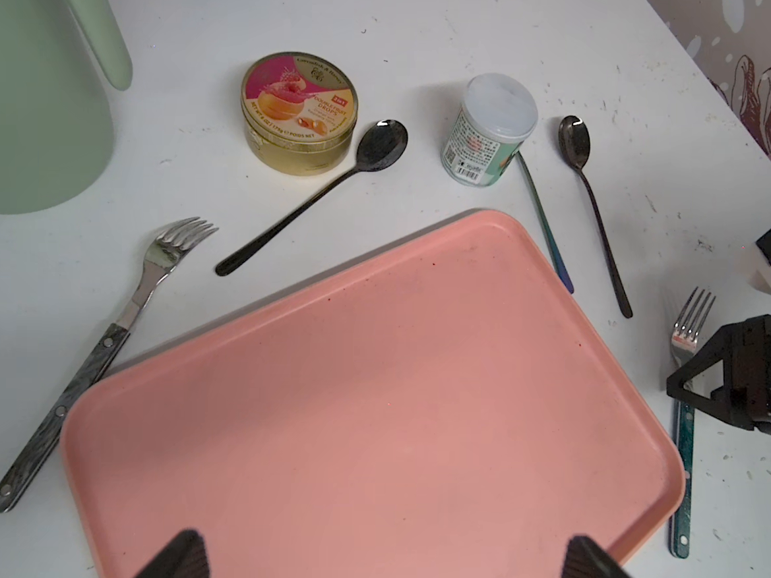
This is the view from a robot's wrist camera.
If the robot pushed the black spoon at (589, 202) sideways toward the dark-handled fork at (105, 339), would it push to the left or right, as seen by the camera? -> Left.
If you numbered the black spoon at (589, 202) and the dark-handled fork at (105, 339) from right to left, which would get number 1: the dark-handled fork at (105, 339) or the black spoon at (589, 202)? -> The black spoon.
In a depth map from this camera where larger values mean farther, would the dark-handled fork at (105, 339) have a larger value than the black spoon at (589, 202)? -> No.
